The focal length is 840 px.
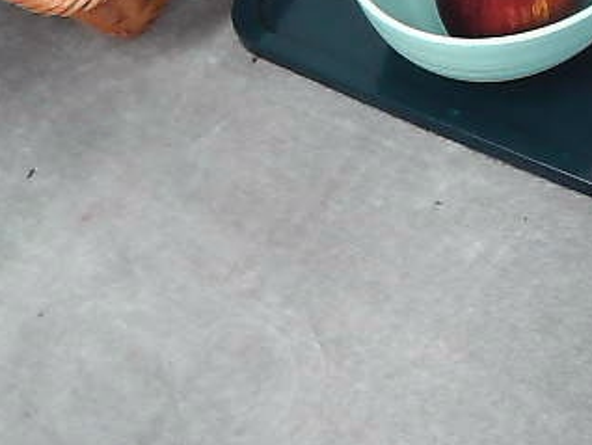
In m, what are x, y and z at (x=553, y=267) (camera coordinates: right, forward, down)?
(0.097, 0.324, 0.017)

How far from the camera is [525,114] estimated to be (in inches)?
13.91

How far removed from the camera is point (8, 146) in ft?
1.37

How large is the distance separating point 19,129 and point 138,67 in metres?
0.07

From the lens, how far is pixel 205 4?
0.43 metres

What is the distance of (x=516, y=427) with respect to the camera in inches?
11.81

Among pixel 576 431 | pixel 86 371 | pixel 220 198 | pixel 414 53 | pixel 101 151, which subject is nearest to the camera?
pixel 576 431

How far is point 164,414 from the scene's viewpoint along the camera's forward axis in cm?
33.2

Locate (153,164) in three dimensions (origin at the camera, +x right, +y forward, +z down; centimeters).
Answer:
(-6.7, 39.2, -2.7)

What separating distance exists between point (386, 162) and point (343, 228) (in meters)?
0.04

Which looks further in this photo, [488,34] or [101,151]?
[101,151]

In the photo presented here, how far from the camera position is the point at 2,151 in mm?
418

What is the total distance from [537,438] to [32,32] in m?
0.33

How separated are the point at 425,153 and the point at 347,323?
0.08 meters

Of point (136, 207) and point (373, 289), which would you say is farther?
point (136, 207)

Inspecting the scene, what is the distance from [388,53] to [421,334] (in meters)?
0.13

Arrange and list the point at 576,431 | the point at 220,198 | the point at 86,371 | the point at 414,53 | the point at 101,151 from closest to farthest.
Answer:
the point at 576,431, the point at 414,53, the point at 86,371, the point at 220,198, the point at 101,151

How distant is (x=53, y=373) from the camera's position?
0.35 metres

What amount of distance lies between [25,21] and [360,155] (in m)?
0.21

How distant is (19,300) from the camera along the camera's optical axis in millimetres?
375

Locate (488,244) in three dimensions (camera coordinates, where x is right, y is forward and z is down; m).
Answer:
(0.075, 0.335, 0.009)

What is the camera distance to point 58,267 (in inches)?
14.88

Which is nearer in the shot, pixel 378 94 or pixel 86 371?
pixel 86 371
